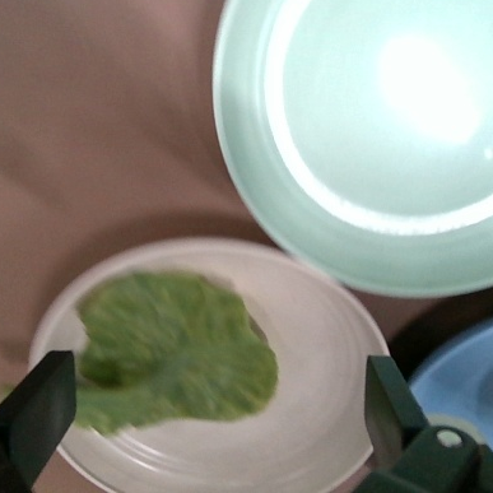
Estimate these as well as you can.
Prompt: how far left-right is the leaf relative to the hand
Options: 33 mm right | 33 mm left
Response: 33 mm left

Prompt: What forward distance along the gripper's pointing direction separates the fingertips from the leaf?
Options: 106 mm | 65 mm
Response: 106 mm

